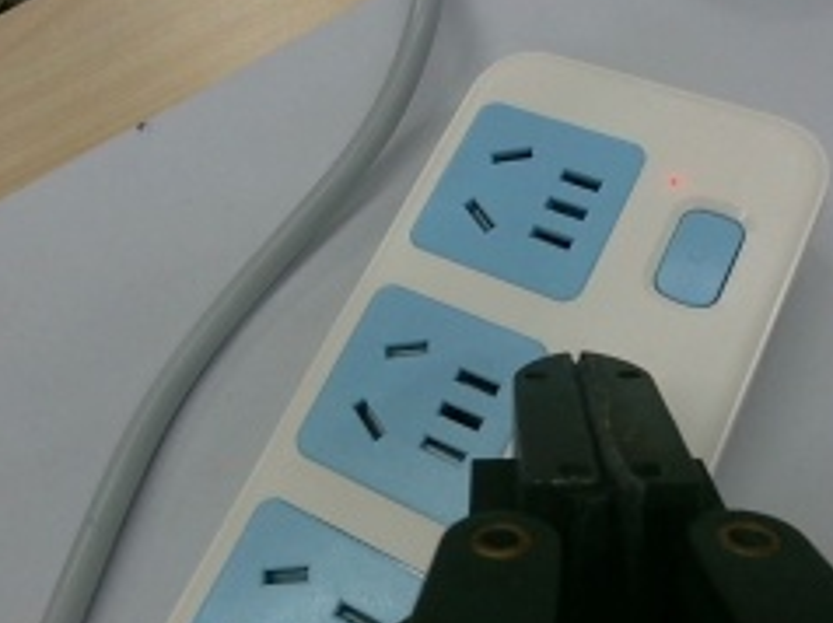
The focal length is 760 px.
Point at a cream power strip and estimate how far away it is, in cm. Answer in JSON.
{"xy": [771, 274], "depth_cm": 12.8}
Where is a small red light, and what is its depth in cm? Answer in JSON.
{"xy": [677, 180], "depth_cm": 13.6}
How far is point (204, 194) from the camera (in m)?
0.189
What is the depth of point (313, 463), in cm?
12.8
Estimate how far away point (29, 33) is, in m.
0.253
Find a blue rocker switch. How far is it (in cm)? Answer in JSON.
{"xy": [694, 257], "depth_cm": 13.1}
